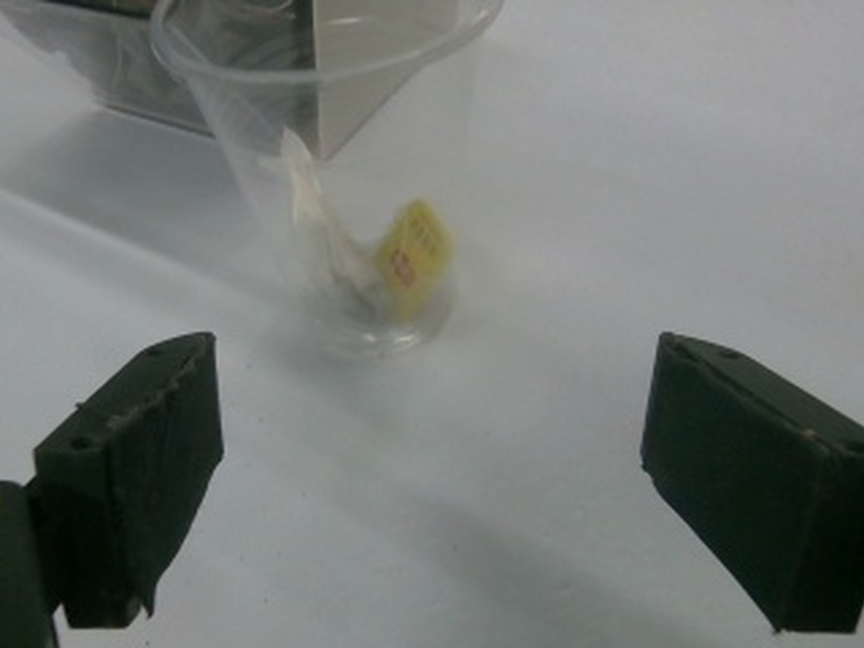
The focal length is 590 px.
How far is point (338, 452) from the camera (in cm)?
15.7
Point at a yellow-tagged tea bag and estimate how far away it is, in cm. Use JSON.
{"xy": [414, 249], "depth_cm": 17.3}
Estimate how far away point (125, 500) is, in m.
0.066
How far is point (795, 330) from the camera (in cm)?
16.7
